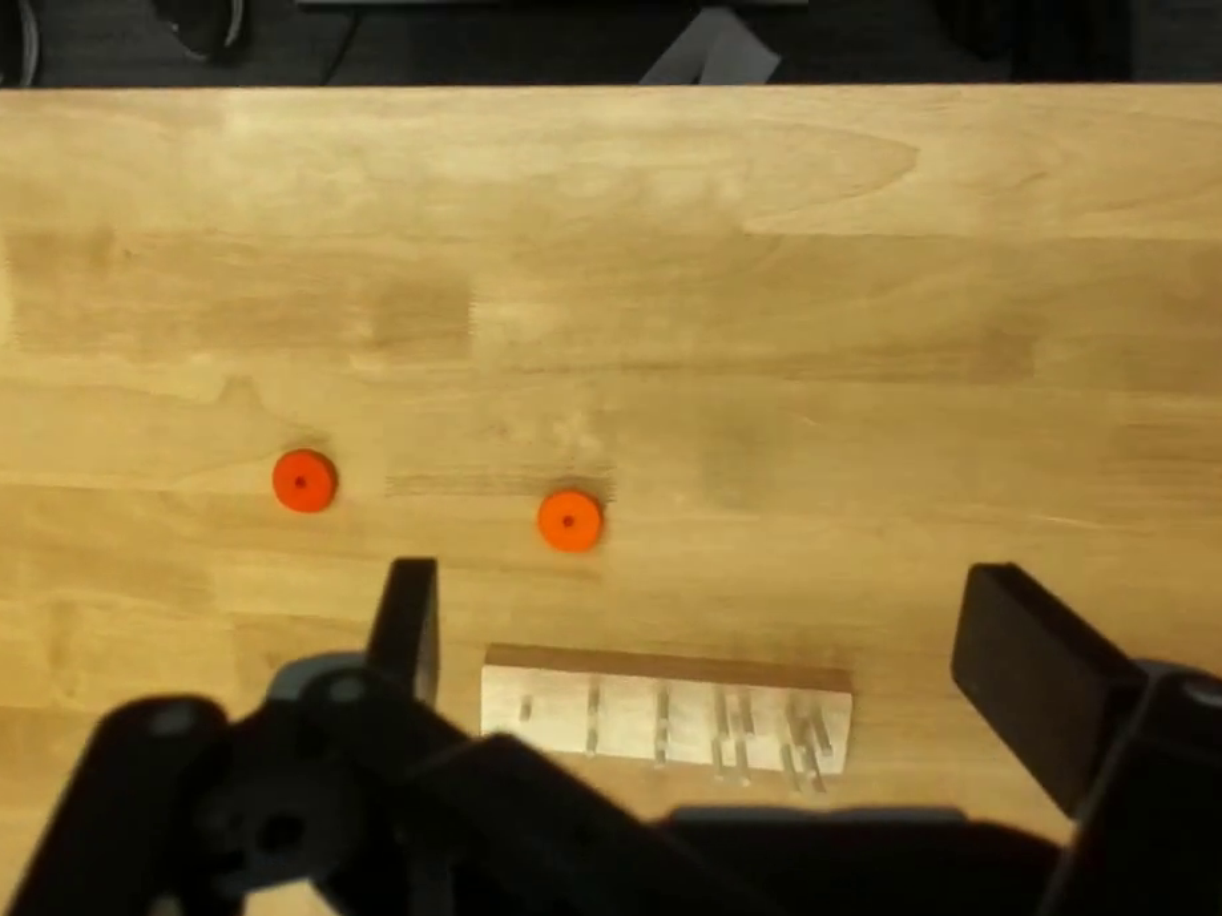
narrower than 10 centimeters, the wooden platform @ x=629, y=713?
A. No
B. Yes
B.
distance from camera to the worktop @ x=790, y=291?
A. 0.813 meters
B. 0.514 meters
B.
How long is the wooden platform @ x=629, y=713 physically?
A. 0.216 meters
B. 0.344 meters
A.
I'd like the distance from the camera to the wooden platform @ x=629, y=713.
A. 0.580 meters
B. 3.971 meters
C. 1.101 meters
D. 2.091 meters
A.
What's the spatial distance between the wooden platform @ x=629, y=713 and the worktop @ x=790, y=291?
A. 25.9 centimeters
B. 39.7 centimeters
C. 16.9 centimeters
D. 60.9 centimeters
A.
